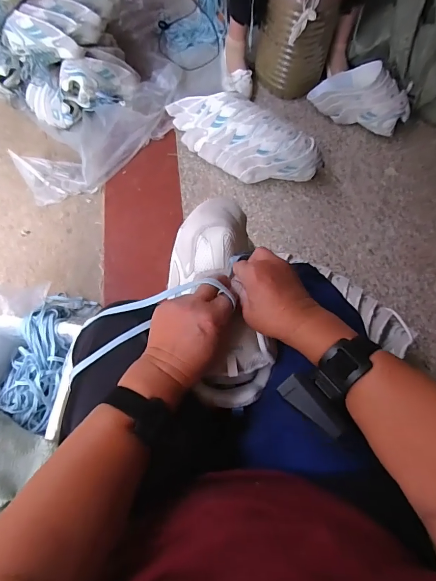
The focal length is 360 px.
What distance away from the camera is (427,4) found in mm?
1013

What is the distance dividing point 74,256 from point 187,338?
72.3cm

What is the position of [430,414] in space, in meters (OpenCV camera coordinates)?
(0.162, 0.095, 0.278)

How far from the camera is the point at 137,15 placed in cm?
126.2

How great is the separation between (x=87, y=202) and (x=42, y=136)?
297 mm

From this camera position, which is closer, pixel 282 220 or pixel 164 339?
pixel 164 339

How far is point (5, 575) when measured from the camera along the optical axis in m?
0.22

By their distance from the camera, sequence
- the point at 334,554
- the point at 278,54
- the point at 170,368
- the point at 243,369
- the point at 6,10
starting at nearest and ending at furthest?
the point at 334,554, the point at 170,368, the point at 243,369, the point at 6,10, the point at 278,54

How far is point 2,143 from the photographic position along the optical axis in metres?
1.13

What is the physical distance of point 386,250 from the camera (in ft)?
3.19

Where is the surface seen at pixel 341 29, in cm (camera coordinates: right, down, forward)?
(36.3, -76.7, 107.1)

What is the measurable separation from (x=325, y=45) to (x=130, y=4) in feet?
2.34

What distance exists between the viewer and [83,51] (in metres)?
0.98

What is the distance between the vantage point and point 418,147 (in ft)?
3.69

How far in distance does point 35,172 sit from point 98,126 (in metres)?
0.24

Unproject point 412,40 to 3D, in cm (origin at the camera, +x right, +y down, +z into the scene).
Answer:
(56.6, -72.7, 106.1)

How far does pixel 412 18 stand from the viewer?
3.382ft

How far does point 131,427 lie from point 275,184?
2.894 ft

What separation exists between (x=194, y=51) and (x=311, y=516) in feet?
4.46

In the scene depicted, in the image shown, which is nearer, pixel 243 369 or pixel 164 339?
pixel 164 339

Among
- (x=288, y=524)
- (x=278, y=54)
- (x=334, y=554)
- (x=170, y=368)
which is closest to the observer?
(x=334, y=554)

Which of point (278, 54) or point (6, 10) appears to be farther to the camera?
point (278, 54)

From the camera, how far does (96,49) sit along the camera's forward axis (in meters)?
1.00
